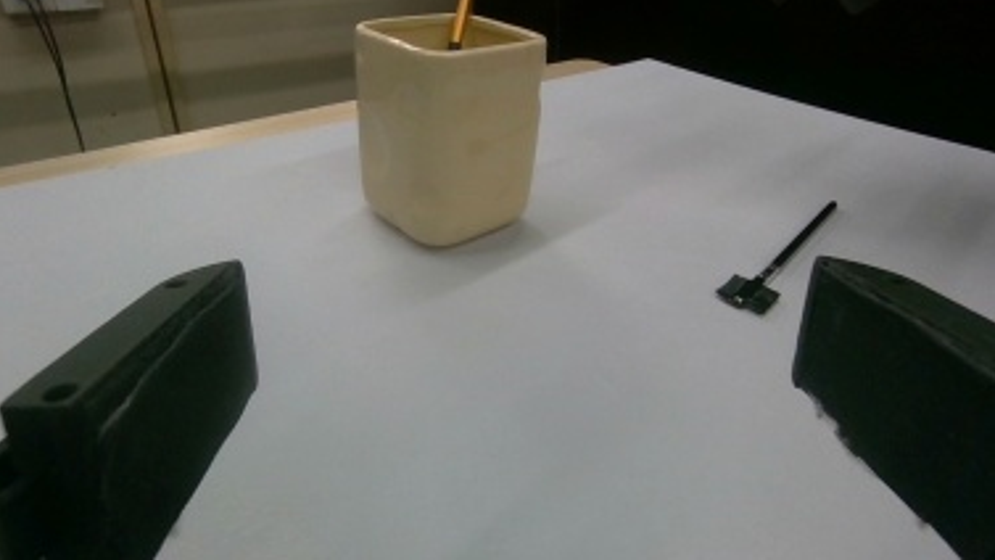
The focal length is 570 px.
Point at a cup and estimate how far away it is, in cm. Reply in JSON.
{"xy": [449, 104], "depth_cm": 26.8}
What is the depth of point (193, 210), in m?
0.341
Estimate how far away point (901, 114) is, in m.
0.948
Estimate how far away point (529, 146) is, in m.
0.315
